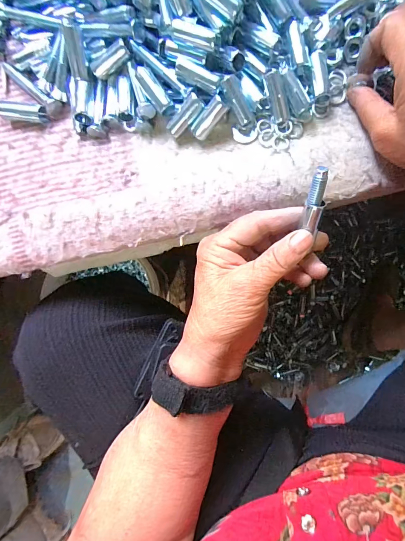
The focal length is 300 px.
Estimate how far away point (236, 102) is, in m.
0.221
